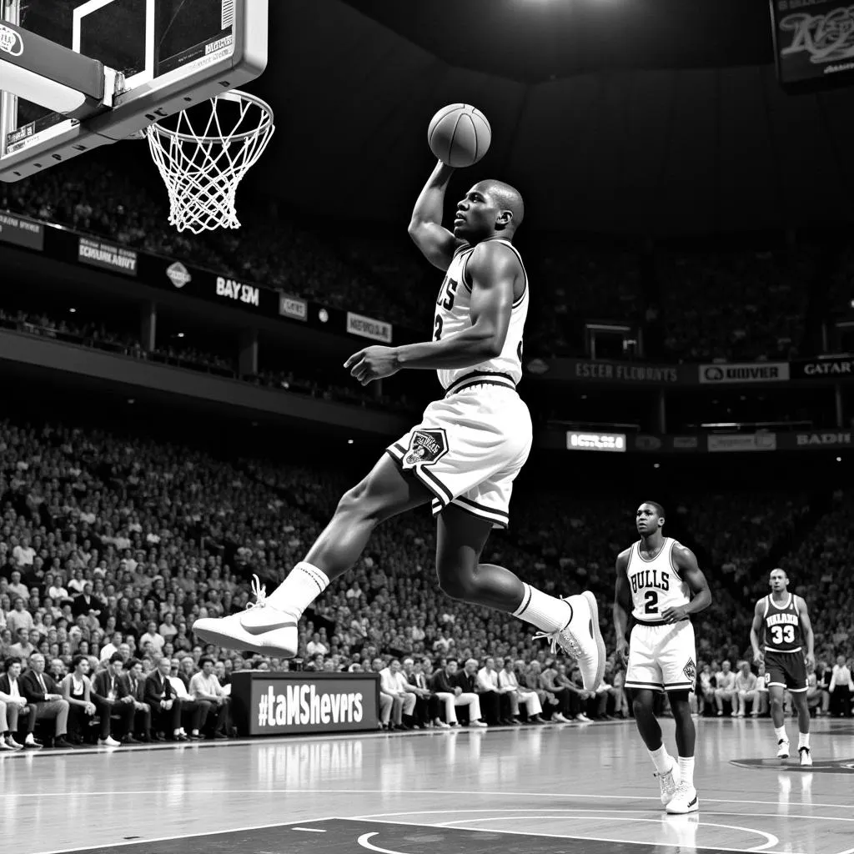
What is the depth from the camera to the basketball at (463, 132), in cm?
521.5
